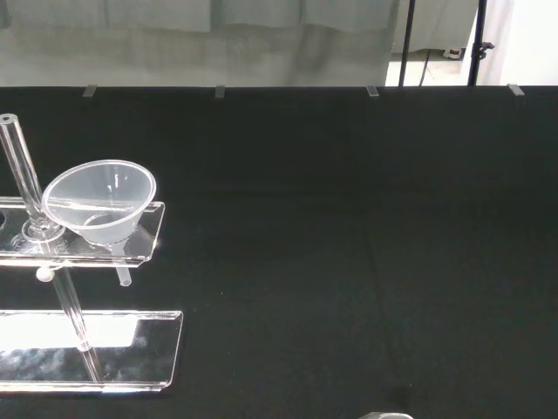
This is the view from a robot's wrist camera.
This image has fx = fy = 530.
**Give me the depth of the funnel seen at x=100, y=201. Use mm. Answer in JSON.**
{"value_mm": 475}

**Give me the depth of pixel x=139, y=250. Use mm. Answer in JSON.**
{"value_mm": 445}

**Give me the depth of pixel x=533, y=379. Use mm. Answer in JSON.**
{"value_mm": 570}

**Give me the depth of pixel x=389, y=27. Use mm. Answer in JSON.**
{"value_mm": 1159}

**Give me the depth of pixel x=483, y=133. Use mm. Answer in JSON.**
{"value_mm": 944}

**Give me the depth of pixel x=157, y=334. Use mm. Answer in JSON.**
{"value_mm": 595}

